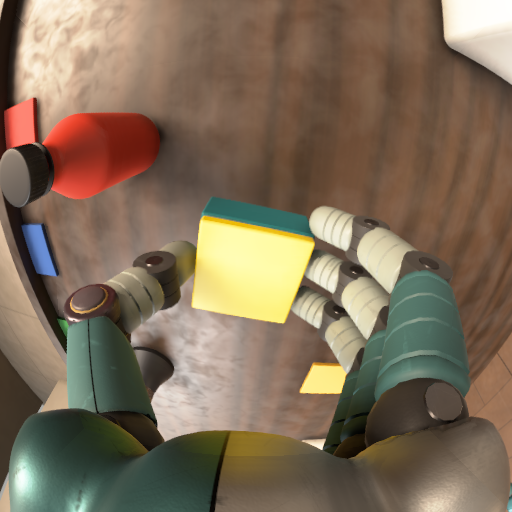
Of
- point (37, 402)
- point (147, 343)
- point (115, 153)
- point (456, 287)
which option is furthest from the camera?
point (37, 402)

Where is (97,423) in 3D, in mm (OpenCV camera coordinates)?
(-41, 43, 47)

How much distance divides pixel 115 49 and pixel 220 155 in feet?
0.585

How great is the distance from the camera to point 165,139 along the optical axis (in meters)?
0.234

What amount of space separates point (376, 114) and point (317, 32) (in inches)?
4.05

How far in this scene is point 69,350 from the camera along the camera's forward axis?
0.299 ft

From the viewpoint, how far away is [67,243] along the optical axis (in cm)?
29.8

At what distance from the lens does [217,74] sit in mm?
201

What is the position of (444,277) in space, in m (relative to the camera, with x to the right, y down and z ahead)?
(0.086, 0.010, 0.094)

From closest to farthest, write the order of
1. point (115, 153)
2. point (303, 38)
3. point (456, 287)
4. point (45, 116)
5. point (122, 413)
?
point (122, 413) < point (115, 153) < point (303, 38) < point (45, 116) < point (456, 287)

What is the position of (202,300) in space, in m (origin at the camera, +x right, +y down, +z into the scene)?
(-0.044, 0.037, 0.204)

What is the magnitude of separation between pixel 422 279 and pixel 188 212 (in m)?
0.239

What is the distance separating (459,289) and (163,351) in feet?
1.626

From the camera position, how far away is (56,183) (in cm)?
12.5

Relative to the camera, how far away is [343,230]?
0.158 m

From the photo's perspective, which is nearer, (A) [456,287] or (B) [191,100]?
(B) [191,100]

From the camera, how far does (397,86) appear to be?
0.193 metres

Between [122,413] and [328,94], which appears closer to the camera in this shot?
[122,413]

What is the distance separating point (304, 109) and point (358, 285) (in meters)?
0.173

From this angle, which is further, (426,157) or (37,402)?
(37,402)

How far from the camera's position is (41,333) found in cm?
175.8

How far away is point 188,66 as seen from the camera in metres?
0.196

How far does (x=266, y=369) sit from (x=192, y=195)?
0.990 ft
